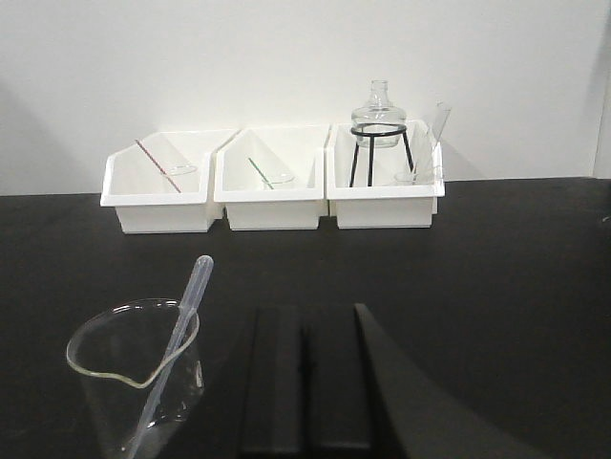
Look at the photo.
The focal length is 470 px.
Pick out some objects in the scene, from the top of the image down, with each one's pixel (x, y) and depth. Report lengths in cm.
- clear glass bottle: [378, 115]; 66.0 cm
- black metal tripod stand: [358, 130]; 66.6 cm
- clear glass beaker: [177, 173]; 79.0 cm
- white plastic bin: [266, 178]; 80.7 cm
- white plastic bin: [143, 201]; 65.6 cm
- white plastic bin: [391, 201]; 62.8 cm
- clear stirring rod: [193, 295]; 30.6 cm
- clear glass beaker: [117, 354]; 30.7 cm

